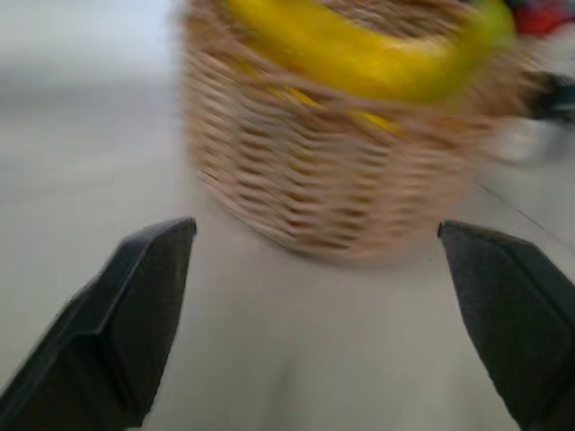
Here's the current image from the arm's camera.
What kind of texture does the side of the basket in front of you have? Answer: It has a woven, wicker-like texture.
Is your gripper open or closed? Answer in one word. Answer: Open
please estimate depth for the basket near x=340, y=188 Answer: The photo places the basket near x=340, y=188 at a depth of 0.163 metres.
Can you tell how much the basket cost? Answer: No, I can't tell its price from what I see.
What's the depth to the point at x=352, y=263? Answer: The point at x=352, y=263 lies at roughly 0.198 metres from the camera.
